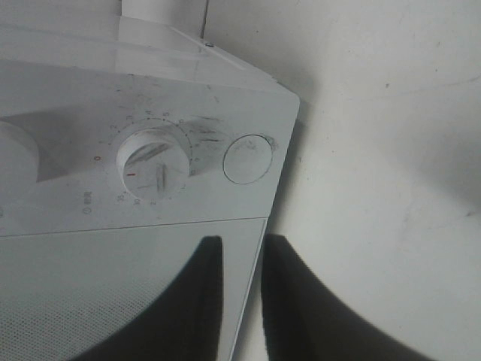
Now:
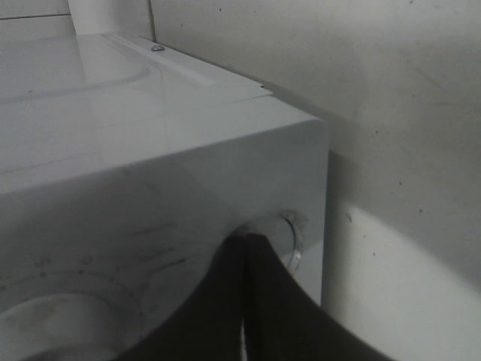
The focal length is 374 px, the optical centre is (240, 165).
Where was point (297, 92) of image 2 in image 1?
[290, 88]
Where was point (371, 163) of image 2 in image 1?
[317, 128]
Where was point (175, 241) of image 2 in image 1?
[217, 128]
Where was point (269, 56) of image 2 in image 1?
[280, 65]
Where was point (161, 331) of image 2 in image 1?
on the gripper
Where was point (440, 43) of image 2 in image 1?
[355, 72]
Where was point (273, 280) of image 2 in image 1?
on the gripper
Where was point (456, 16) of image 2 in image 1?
[362, 61]
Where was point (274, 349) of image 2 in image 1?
on the gripper
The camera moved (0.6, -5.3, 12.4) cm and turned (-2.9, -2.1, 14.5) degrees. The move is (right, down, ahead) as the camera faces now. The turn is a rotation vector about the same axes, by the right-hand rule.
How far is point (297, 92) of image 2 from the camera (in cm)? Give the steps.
In image 1: (290, 88)
Lens distortion: small
With the camera's turn undone = (290, 88) rotated by (2.9, 2.1, -14.5) degrees = (281, 56)
Parallax in y = 56 - 92 = -36 px
Pixels from centre = 56 - 165 = -109 px
Depth = (focal length × move down - pixels from centre × move ahead) / parallax = (374 × (-5.3) - (-109) × 12.4) / (-36) = (-1982.2 - (-1351.6)) / (-36) = -630.6 / (-36) = 17.5 cm
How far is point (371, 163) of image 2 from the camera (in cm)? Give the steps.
In image 1: (317, 128)
Lens distortion: small
With the camera's turn undone = (317, 128) rotated by (2.9, 2.1, -14.5) degrees = (318, 88)
Parallax in y = 88 - 163 = -75 px
Pixels from centre = 88 - 165 = -77 px
Depth = (focal length × move down - pixels from centre × move ahead) / parallax = (374 × (-5.3) - (-77) × 12.4) / (-75) = (-1982.2 - (-954.8)) / (-75) = -1027.4 / (-75) = 13.7 cm
